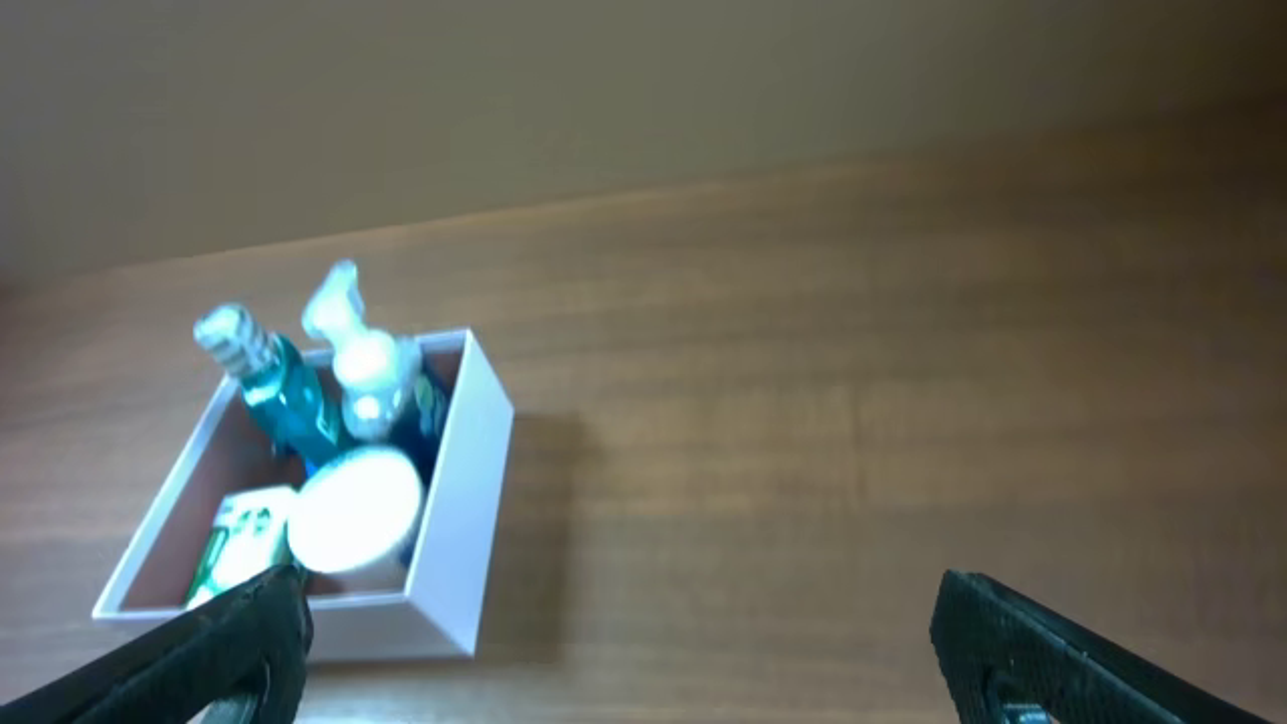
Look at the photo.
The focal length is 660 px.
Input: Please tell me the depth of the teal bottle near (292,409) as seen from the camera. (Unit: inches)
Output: 15.6 in.
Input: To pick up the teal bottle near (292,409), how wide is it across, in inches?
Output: 1.6 in.
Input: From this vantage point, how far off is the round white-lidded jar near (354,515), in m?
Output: 0.382 m.
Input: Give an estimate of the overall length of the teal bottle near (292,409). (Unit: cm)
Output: 11.5 cm.
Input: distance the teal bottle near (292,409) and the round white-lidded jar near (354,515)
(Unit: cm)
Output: 7.7 cm.
